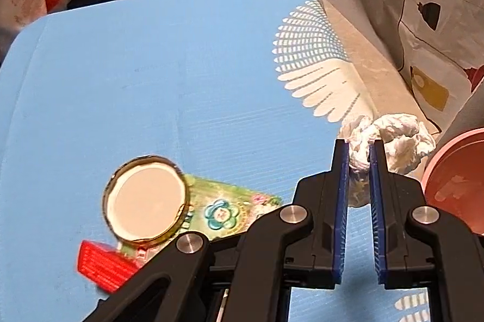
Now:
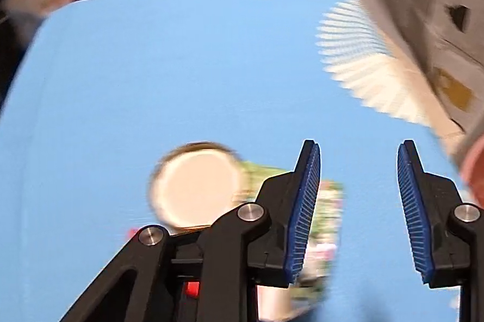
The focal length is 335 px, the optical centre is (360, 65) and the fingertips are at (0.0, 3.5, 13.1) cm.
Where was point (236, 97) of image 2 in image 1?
[187, 109]
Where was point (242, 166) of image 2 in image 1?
[184, 180]
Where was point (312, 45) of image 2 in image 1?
[268, 53]
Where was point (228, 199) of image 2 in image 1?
[174, 213]
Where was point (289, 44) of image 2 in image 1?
[243, 53]
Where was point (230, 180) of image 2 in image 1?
[178, 193]
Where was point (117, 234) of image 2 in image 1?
[76, 245]
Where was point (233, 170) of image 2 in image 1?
[180, 183]
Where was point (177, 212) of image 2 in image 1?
[125, 225]
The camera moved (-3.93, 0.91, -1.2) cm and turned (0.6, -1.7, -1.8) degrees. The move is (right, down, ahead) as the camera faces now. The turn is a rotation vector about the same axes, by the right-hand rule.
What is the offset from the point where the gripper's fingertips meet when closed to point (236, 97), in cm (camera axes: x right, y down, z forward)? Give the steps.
Match in image 1: (187, 109)
Lens distortion: too large to triangulate
Depth ≈ 30.3 cm
Right of the camera ≈ -11.8 cm
Down from the camera ≈ 3.0 cm
From the fingertips = (right, down, depth) - fingertips = (-11.8, 3.0, 30.3) - (0.0, 3.5, 13.1) = (-11.8, -0.5, 17.2) cm
Between the fingers? no
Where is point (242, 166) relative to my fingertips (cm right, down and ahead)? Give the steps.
Match in image 1: (184, 180)
Lens distortion: too large to triangulate
Depth ≈ 23.6 cm
Right of the camera ≈ -9.0 cm
Down from the camera ≈ 7.7 cm
From the fingertips = (right, down, depth) - fingertips = (-9.0, 7.7, 23.6) - (0.0, 3.5, 13.1) = (-9.0, 4.2, 10.5) cm
Between the fingers? no
